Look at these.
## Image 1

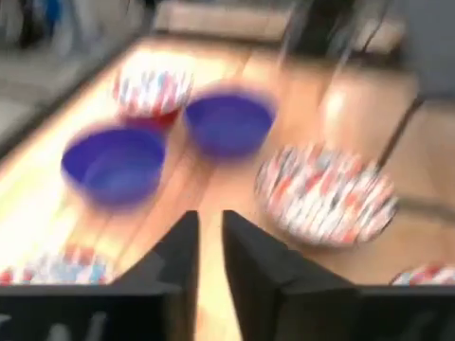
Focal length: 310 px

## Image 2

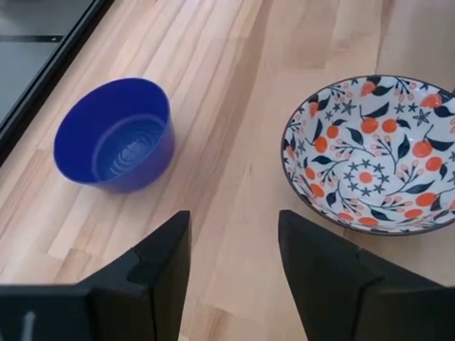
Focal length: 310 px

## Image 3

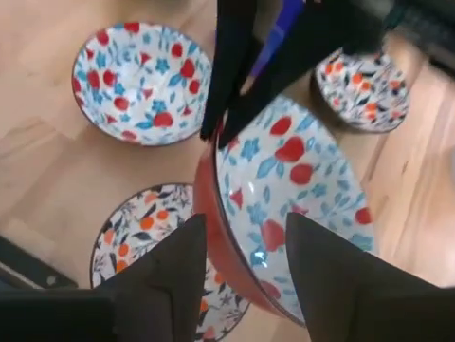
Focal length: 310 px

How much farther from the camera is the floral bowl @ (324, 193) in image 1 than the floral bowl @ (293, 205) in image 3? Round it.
13 cm

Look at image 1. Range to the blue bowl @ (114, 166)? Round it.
39 cm

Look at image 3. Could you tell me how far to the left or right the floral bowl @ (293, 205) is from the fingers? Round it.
3 cm to the right

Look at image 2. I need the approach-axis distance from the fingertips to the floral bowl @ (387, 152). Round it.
13 cm

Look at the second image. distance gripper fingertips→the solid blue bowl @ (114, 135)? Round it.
26 cm

